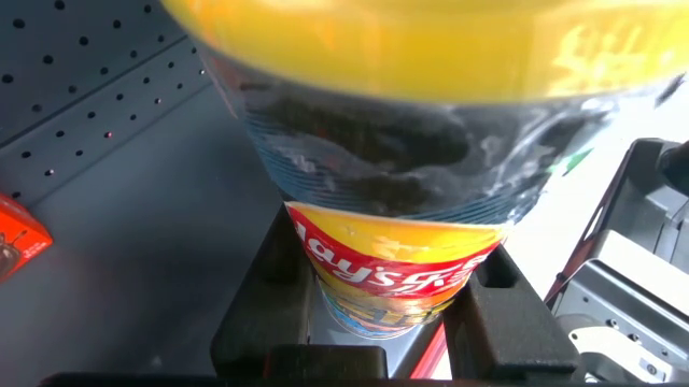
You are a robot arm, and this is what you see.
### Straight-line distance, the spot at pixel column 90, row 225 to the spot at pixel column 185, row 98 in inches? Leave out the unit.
5.4

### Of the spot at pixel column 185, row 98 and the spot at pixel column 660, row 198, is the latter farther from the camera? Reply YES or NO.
YES

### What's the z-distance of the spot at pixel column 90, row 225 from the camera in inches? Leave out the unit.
10.4

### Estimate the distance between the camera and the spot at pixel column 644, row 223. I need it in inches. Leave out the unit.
18.3

